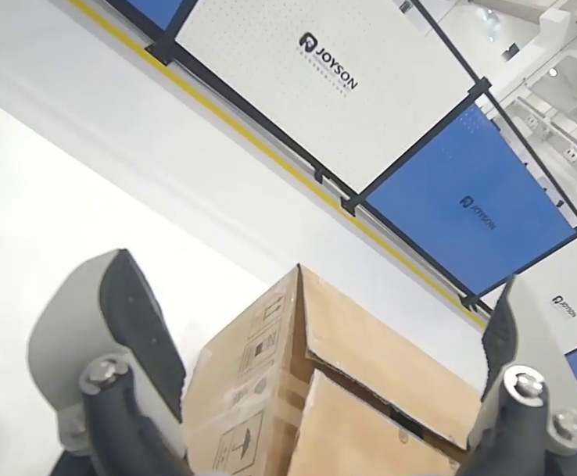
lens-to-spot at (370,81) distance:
2.20 metres
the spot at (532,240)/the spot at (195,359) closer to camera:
the spot at (195,359)
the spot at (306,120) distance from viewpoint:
2.39 metres
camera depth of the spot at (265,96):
2.32 metres
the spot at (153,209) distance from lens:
1.46 metres
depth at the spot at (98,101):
1.63 metres
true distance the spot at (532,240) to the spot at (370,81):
1.78 metres
